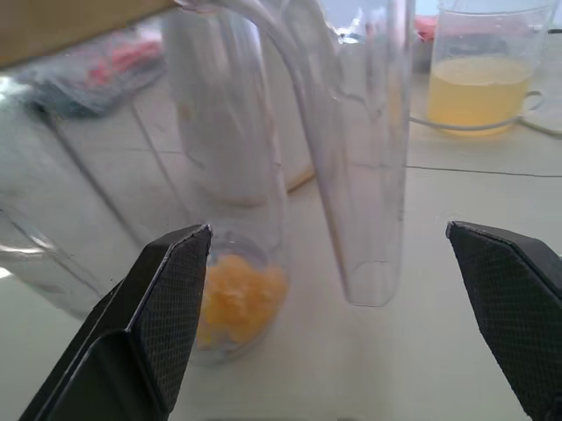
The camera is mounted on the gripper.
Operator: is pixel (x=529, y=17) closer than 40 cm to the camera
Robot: Yes
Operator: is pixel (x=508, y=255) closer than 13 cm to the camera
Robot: Yes
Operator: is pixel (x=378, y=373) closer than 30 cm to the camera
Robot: Yes
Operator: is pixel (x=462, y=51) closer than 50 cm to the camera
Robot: Yes
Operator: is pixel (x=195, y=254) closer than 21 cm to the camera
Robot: Yes
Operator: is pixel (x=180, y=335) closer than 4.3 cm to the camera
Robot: No
